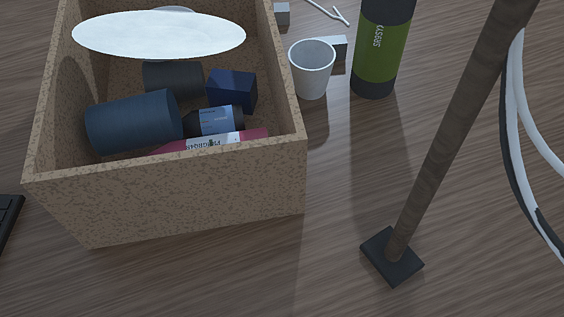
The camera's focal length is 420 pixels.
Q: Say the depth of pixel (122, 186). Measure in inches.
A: Approximately 18.3 inches.
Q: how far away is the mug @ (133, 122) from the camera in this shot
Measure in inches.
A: I'd say 22.1 inches.
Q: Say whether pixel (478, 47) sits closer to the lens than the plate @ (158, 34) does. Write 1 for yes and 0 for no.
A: 1
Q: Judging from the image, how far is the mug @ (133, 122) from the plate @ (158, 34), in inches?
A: Around 5.5 inches.
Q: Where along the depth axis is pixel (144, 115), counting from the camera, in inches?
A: The depth is 22.1 inches.
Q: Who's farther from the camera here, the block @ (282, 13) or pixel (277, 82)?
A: the block @ (282, 13)
